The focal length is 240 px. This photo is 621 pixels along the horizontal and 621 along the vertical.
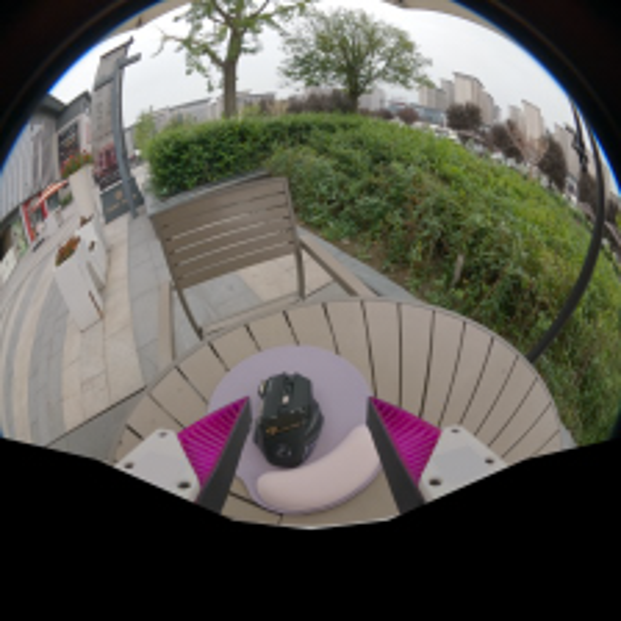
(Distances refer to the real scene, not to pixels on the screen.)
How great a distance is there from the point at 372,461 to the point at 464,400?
179 mm

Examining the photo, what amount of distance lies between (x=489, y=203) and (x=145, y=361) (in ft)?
8.393

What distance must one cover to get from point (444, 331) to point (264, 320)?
334 millimetres

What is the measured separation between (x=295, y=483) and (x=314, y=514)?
55 millimetres

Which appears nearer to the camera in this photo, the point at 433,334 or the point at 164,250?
the point at 433,334

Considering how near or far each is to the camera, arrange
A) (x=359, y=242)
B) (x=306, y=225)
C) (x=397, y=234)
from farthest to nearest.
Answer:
(x=306, y=225), (x=359, y=242), (x=397, y=234)

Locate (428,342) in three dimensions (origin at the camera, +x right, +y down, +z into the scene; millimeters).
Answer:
(205, 57, 385)

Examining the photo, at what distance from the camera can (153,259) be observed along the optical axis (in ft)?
6.528

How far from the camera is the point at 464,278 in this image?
1.385m

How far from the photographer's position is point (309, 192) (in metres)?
2.155

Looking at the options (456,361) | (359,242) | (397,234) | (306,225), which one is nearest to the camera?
(456,361)

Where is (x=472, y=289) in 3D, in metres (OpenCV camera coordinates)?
(1.037, -0.127, 1.299)

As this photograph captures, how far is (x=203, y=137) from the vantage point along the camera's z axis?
220.5cm

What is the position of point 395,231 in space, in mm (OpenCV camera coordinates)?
(639, -592, 1698)

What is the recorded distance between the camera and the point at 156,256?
201.9 centimetres

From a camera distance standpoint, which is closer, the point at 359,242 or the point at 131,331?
the point at 131,331

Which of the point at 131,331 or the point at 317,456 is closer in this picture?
the point at 317,456

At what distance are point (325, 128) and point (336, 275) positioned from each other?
3.349m

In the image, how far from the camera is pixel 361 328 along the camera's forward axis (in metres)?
0.413

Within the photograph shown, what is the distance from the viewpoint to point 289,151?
216.9 cm

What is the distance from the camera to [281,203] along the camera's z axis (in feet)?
2.697

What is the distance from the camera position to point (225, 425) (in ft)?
0.385

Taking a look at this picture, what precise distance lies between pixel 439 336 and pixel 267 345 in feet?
0.994
